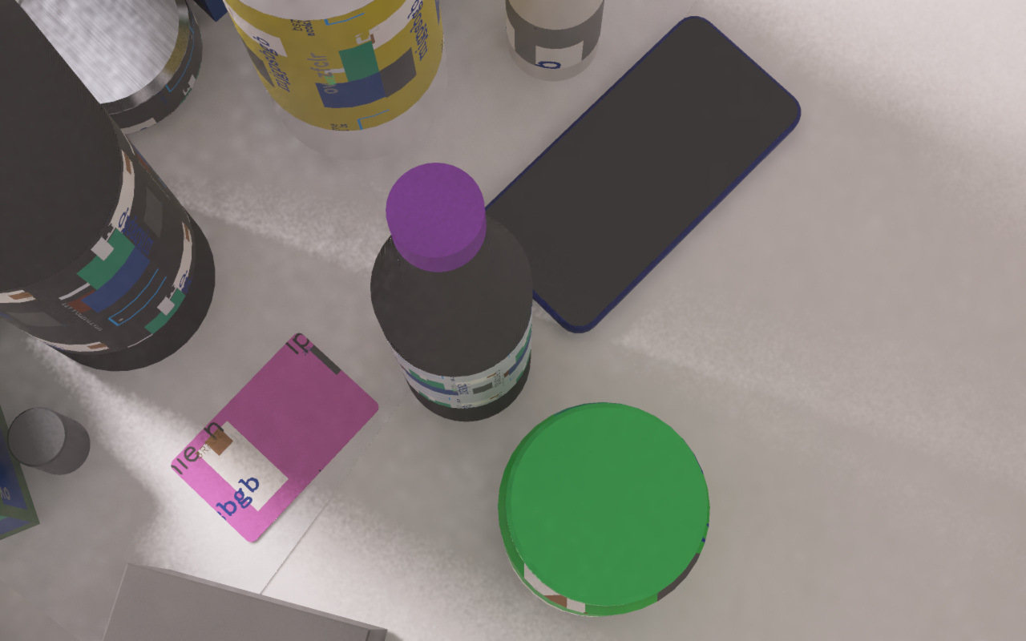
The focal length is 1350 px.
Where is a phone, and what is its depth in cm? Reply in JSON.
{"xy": [642, 170], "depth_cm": 64.4}
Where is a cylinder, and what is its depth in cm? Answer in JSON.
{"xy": [48, 441], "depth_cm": 59.2}
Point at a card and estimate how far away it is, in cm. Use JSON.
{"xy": [274, 437], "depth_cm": 62.5}
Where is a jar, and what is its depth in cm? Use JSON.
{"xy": [603, 509], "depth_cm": 50.6}
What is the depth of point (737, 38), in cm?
66.8
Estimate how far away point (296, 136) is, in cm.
65.4
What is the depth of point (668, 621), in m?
0.61
